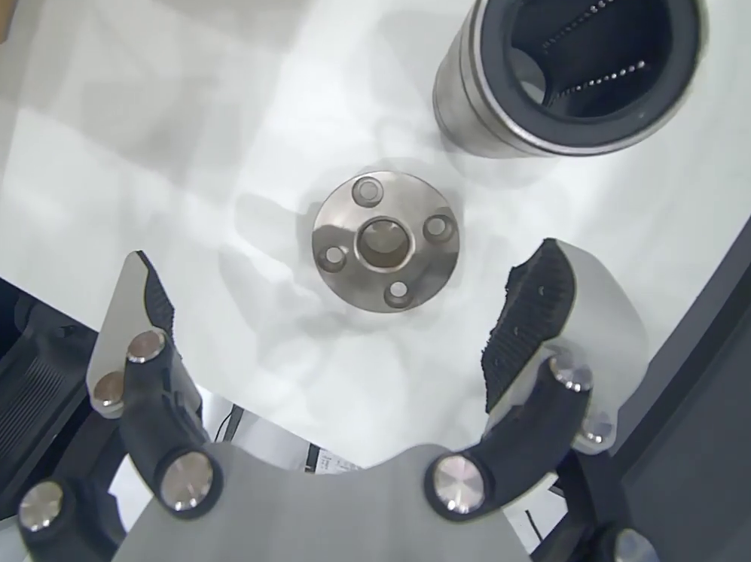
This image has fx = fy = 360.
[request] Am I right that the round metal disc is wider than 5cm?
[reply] yes
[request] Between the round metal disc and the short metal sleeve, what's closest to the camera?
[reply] the short metal sleeve
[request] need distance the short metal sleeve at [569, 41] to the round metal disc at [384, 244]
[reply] 10cm
